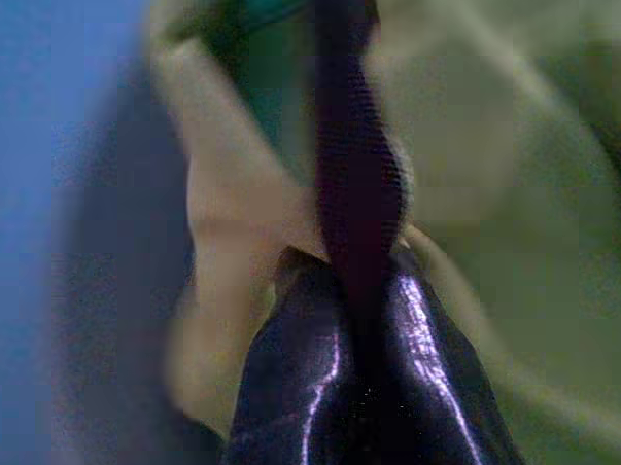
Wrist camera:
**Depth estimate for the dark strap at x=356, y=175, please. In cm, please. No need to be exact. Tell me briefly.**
The depth of the dark strap at x=356, y=175 is 6 centimetres.

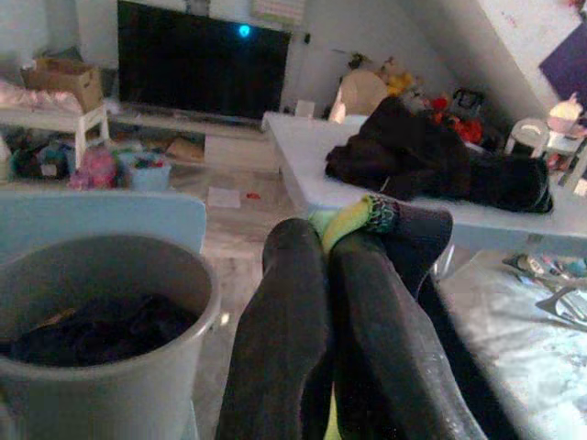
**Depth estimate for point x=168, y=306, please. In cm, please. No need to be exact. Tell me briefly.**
The depth of point x=168, y=306 is 68 centimetres.

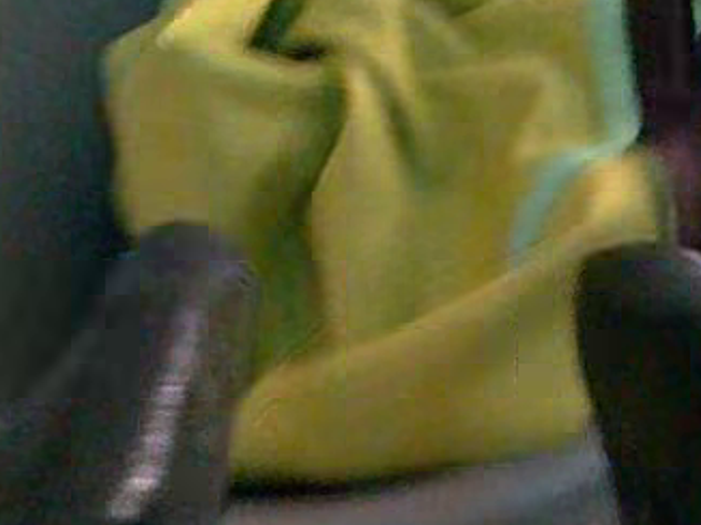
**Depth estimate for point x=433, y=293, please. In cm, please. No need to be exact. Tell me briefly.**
The depth of point x=433, y=293 is 21 centimetres.

